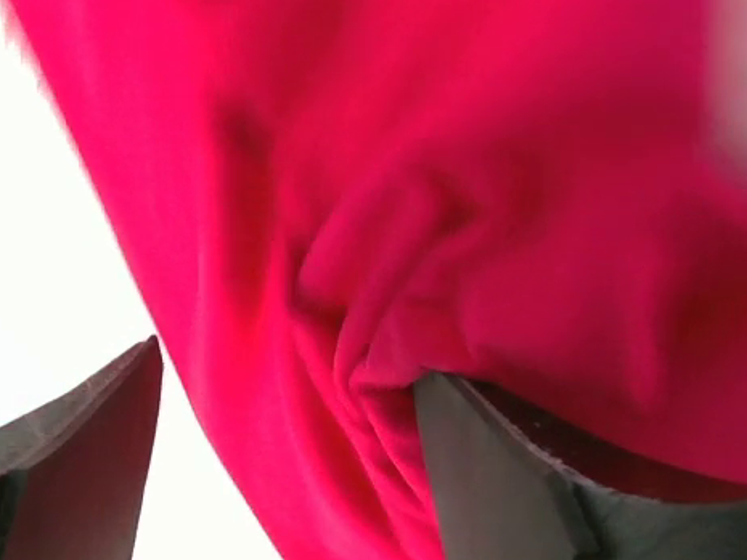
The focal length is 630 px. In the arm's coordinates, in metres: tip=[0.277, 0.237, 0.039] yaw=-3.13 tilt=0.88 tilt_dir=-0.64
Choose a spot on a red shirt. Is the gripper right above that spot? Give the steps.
Red shirt: pixel (506, 122)
Going straight down, the gripper lands at: (315, 340)
Gap right in the picture ≈ 0.041 m
Gap up in the picture ≈ 0.058 m
Picture right, in the arm's axes = (cos(yaw), sin(yaw)) = (cos(-3.13), sin(-3.13)) = (-1.000, -0.012)
Picture up, in the arm's axes = (-sin(yaw), cos(yaw)) = (0.012, -1.000)
Move = gap right × picture right + gap up × picture up = 0.041 × (-1.000, -0.012) + 0.058 × (0.012, -1.000) = (-0.040, -0.058) m
Goal = tip + move = (0.277, 0.237) + (-0.040, -0.058) = (0.237, 0.179) m
Distance to move = √((-0.040)² + (-0.058)²) = 0.070 m
Lined up (within 0.02 m)? 0.070 ≥ 0.02, so no
